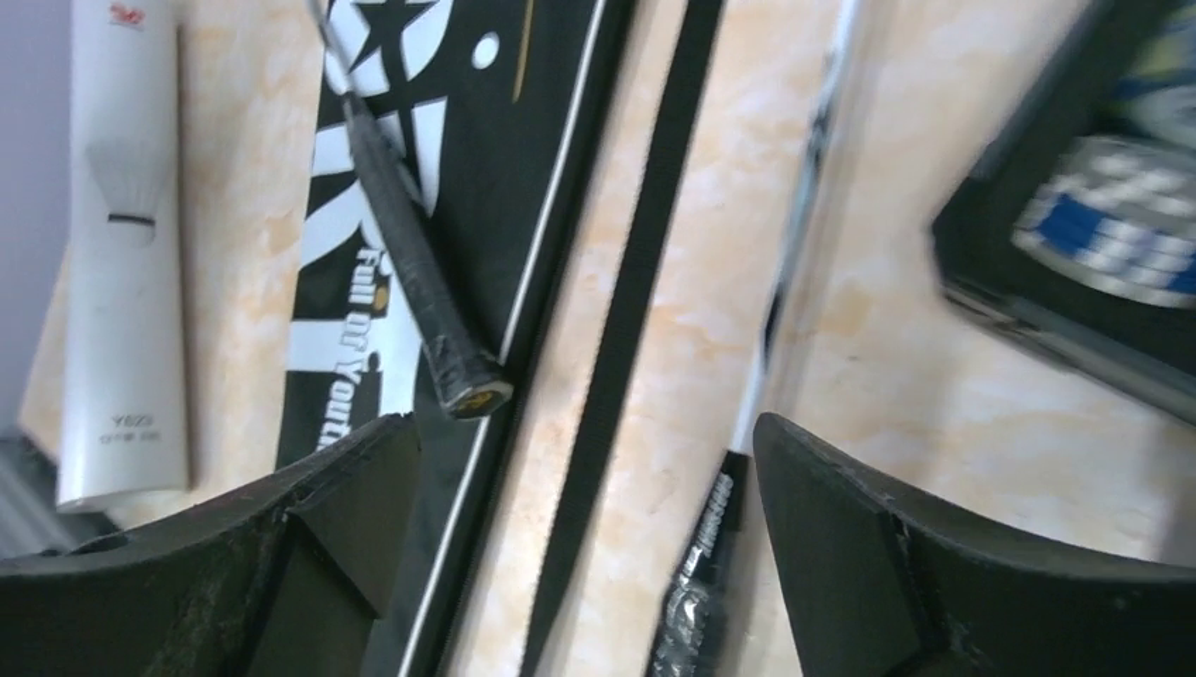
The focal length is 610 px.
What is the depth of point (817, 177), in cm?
22.7
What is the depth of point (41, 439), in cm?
53.1
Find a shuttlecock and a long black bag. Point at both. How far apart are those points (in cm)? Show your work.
Shuttlecock: pixel (130, 165), depth ~ 43.2 cm
Long black bag: pixel (484, 76), depth ~ 30.7 cm
Offset across the image ~ 27.8 cm
Depth offset = 43.2 - 30.7 = 12.5 cm
Total distance = sqrt(offset across the image**2 + depth offset**2) = sqrt(27.8**2 + 12.5**2) = 30.5 cm
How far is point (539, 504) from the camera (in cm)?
27.0
